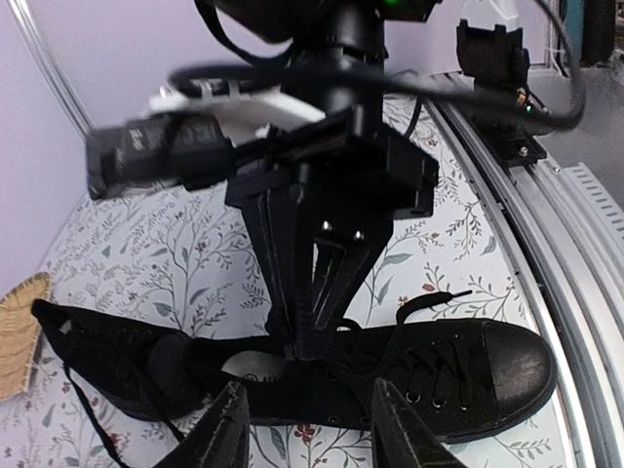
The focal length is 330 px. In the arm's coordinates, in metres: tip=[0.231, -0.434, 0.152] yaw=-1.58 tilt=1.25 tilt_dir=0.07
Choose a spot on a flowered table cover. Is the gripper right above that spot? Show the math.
Flowered table cover: at (166, 257)
Spot straight below the gripper: (363, 451)
Gap right in the picture ~ -0.223 m
Gap up in the picture ~ 0.225 m
Picture right, in the arm's axes = (cos(yaw), sin(yaw)) = (cos(-1.58), sin(-1.58)) = (-0.009, -1.000)
Picture up, in the arm's axes = (-sin(yaw), cos(yaw)) = (1.000, -0.009)
Move = gap right * picture right + gap up * picture up = -0.223 * (-0.009, -1.000) + 0.225 * (1.000, -0.009) = (0.227, 0.221) m
Target = tip + move = (0.231, -0.434) + (0.227, 0.221) = (0.458, -0.213) m
Distance to move = sqrt(0.227**2 + 0.221**2) = 0.317 m
Lined up (within 0.02 m)? 0.317 >= 0.02, so no
